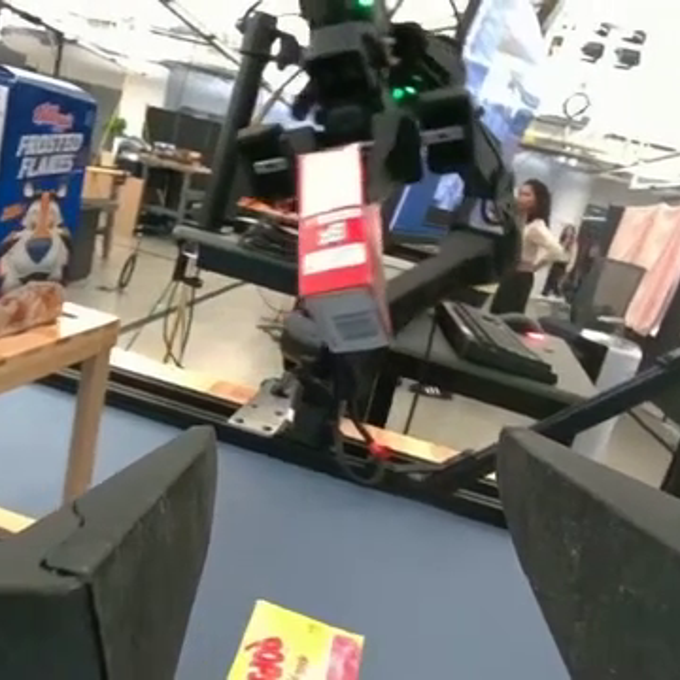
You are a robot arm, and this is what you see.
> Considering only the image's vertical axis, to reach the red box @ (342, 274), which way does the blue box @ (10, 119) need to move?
Down.
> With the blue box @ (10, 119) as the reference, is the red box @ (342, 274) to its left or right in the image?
Right.
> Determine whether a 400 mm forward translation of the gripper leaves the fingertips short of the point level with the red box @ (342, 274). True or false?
False.
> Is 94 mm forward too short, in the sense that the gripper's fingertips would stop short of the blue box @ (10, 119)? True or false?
True.
